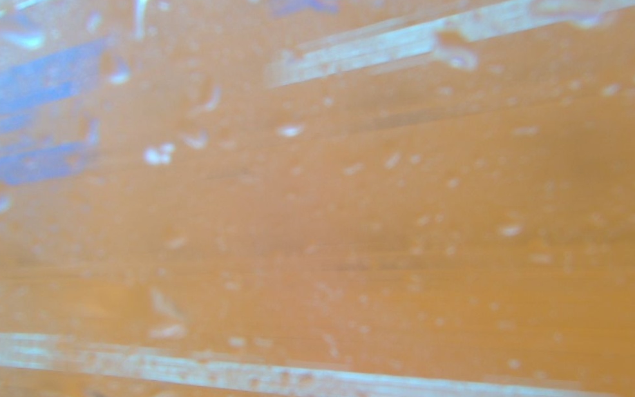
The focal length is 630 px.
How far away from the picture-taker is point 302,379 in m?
2.57

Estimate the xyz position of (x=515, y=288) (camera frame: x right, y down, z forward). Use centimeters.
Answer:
(68, 30, 216)

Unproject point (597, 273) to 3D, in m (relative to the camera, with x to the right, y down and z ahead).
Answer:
(0.89, 0.23, 2.02)

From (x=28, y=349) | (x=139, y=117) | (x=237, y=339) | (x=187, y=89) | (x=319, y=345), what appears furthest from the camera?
(x=28, y=349)

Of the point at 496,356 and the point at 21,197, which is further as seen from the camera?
the point at 21,197

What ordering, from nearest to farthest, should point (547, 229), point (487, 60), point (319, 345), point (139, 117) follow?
point (547, 229) → point (487, 60) → point (319, 345) → point (139, 117)

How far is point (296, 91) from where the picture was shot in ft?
8.99

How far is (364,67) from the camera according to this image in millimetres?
2597

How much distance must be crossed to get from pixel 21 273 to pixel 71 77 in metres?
1.12

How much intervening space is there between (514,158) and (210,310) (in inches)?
57.2

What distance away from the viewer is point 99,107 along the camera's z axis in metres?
3.43

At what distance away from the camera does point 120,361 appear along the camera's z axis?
123 inches

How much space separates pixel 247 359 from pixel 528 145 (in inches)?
55.5

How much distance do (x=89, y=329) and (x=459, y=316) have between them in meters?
2.03

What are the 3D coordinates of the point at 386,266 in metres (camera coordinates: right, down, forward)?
(0.26, 0.25, 2.44)

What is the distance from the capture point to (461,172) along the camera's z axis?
2333 millimetres

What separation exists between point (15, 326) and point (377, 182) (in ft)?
7.96

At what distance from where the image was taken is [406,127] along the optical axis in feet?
8.00

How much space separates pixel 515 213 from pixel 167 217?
1.68 meters

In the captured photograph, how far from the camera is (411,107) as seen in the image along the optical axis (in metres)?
2.43

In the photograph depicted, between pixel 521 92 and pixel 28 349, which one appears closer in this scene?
pixel 521 92

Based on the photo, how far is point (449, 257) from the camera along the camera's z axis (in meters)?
2.30

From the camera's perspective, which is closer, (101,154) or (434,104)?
(434,104)
